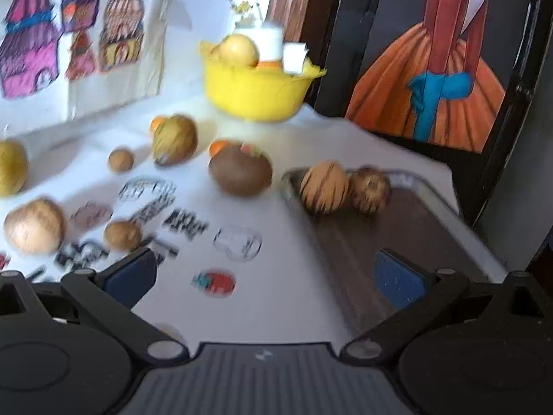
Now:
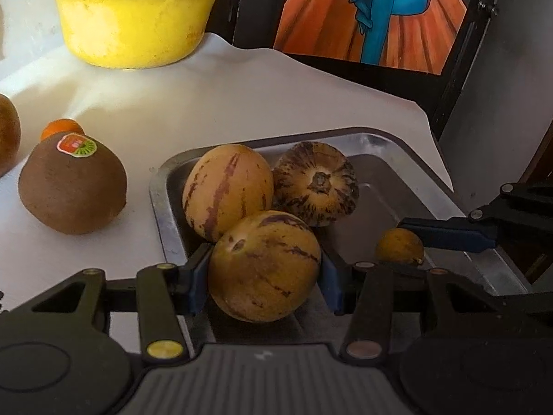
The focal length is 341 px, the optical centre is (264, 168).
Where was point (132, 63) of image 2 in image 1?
[254, 117]
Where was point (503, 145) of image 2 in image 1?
[535, 216]
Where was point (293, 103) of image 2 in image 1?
[358, 156]
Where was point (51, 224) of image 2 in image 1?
[229, 187]
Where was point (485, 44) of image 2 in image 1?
[526, 124]
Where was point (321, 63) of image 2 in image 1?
[382, 135]
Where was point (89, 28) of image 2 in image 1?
[231, 88]
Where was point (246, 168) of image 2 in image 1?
[337, 172]
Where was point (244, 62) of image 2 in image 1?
[327, 127]
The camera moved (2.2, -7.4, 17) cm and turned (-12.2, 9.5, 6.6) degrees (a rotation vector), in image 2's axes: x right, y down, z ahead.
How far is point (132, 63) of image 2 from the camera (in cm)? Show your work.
Match in image 1: (254, 117)
Lens distortion: too large to triangulate
Depth: about 32.2 cm
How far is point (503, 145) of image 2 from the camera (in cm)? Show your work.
Match in image 1: (535, 216)
Lens distortion: too large to triangulate
Depth: about 96.8 cm
